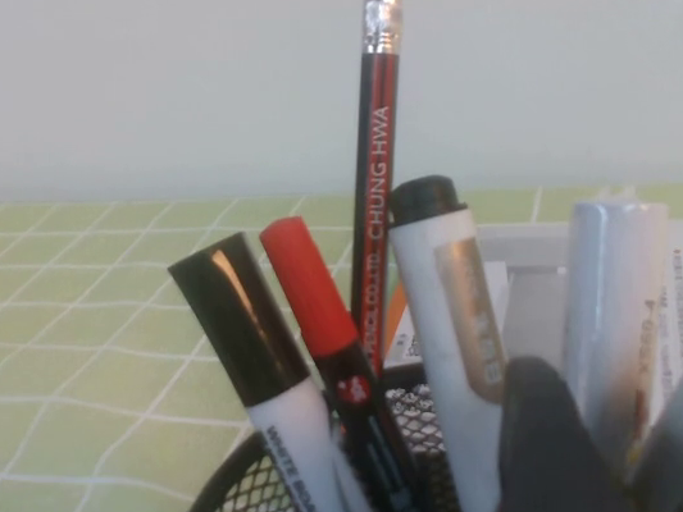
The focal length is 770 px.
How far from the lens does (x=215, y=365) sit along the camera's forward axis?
1.155 feet

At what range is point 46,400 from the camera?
0.35 meters

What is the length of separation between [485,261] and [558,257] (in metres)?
0.03

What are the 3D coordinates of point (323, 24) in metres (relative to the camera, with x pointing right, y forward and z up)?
(-0.010, 0.444, 0.131)

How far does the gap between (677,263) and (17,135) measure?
0.45m

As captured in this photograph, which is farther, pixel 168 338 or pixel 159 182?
pixel 159 182

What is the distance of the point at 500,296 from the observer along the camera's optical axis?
0.34 meters

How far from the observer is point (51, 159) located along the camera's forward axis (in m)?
0.56

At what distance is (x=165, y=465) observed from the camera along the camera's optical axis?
11.95 inches

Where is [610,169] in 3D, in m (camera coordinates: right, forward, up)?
(0.153, 0.443, 0.049)

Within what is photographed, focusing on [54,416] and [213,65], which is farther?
[213,65]

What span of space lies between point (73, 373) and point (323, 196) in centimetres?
19.0

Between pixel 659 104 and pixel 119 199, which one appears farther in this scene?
pixel 119 199

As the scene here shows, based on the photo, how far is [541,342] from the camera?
0.31 metres

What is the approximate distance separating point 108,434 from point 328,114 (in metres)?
0.24

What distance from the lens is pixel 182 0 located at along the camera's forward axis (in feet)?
1.52

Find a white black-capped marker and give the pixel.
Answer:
[445,315]

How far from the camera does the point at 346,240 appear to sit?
1.412 feet
